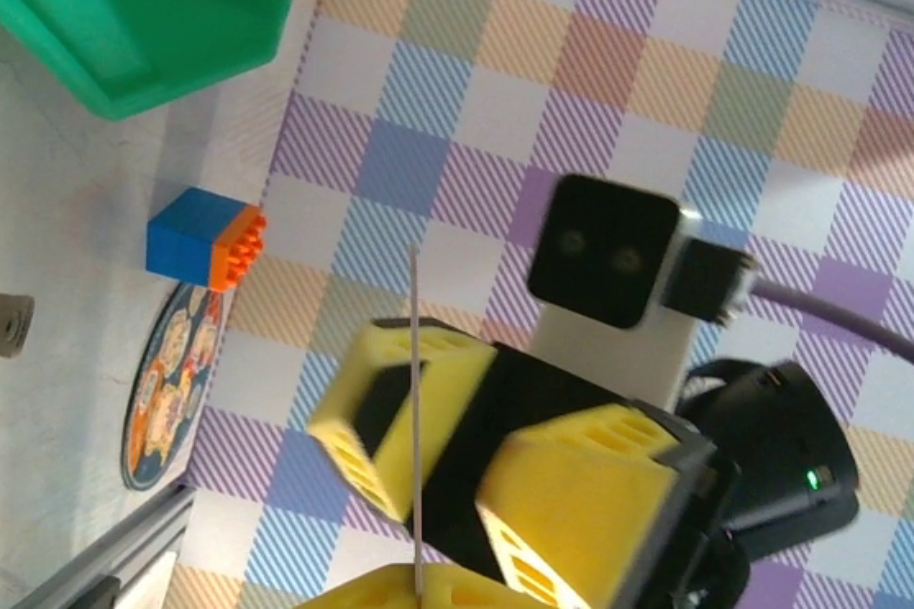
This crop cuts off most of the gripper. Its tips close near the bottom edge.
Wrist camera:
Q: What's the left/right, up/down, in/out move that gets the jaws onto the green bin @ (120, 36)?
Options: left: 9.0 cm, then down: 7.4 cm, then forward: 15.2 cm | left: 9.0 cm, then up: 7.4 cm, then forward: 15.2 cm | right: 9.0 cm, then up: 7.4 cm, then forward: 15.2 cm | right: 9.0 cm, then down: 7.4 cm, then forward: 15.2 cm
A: left: 9.0 cm, then up: 7.4 cm, then forward: 15.2 cm
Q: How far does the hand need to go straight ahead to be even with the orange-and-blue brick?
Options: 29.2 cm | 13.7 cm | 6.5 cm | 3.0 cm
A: 29.2 cm
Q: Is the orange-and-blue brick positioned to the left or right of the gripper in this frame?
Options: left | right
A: left
